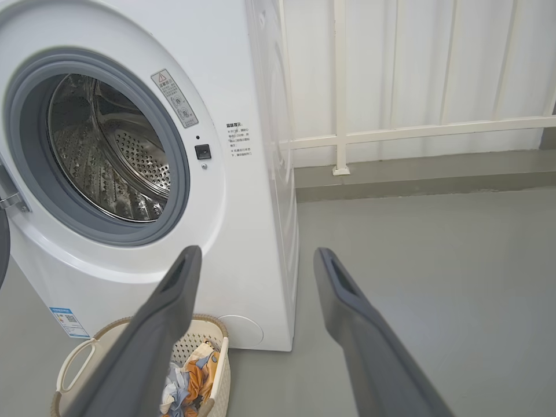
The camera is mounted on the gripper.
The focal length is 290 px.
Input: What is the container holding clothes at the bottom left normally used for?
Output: It is used for holding and carrying laundry.
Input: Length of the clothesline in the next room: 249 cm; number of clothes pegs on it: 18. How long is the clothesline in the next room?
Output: 249 cm
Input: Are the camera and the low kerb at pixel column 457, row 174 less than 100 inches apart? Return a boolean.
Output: True
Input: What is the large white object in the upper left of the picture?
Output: A washing machine
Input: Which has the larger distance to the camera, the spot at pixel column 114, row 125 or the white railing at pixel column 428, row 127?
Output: white railing at pixel column 428, row 127
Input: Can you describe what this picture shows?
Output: A two-fingered gripper is in front of an open white front-loading washing machine, with a basket of clothes on a grey floor and a white railing behind.
